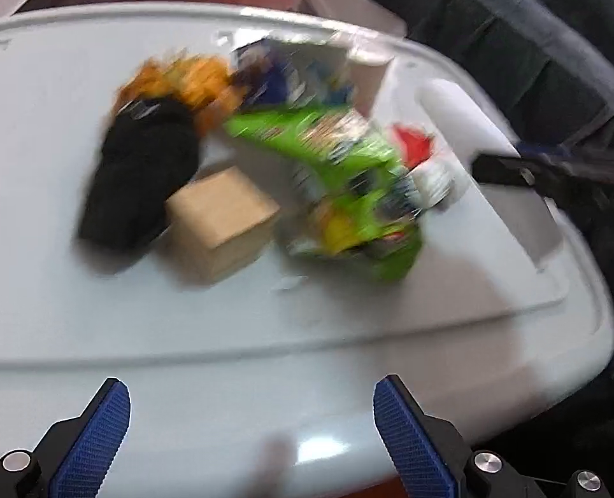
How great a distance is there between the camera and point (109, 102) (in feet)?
0.798

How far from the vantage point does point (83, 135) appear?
218 millimetres

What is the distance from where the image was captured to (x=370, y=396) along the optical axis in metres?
0.179

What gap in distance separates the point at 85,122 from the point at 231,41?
0.178 meters

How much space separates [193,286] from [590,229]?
388 millimetres

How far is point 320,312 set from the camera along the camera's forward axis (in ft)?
0.645

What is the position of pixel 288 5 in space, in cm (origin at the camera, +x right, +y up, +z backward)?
(-4.3, 100.7, -139.1)

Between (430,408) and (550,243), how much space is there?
4.45 inches

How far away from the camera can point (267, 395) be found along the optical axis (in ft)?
0.535

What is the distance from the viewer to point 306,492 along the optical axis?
0.147 meters

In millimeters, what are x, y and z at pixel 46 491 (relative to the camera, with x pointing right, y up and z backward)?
(-51, -48, -54)

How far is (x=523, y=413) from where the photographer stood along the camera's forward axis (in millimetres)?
206

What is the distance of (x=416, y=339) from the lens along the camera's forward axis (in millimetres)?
206

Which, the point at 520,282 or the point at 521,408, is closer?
the point at 521,408

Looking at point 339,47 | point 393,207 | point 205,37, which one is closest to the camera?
point 393,207

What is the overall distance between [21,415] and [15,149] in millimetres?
170

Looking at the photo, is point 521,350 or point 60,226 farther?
point 521,350

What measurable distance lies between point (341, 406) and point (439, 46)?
1.897 ft

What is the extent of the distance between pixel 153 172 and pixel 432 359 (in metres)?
0.172

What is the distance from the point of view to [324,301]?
7.90 inches

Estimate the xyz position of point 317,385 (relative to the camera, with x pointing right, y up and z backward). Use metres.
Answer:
(0.006, -0.063, -0.173)

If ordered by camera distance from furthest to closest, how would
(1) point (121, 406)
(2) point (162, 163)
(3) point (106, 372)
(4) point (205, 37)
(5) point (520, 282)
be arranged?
(4) point (205, 37)
(5) point (520, 282)
(2) point (162, 163)
(3) point (106, 372)
(1) point (121, 406)

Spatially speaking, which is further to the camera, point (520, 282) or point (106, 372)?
point (520, 282)
